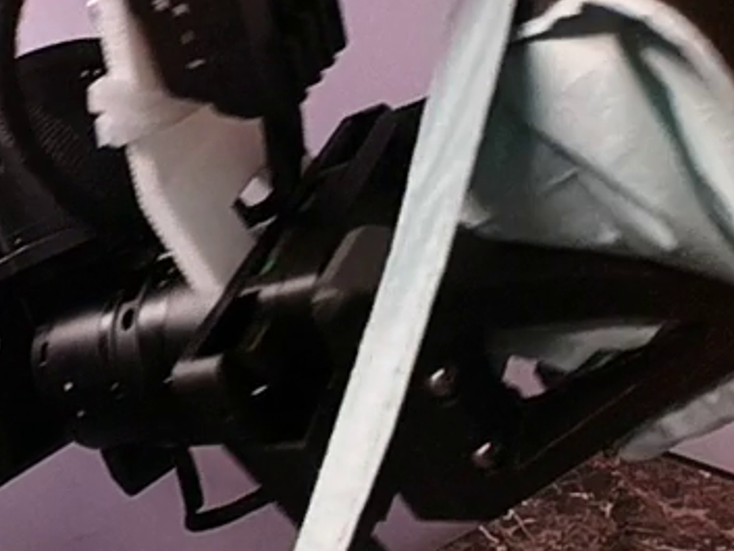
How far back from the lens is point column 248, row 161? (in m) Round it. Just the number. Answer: 0.14
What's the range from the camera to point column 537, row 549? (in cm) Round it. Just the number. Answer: 71
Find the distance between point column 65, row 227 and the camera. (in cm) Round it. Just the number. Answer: 20
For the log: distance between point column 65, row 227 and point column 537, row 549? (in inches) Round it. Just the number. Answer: 26
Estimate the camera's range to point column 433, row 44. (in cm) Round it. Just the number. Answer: 81
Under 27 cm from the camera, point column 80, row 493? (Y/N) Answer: N
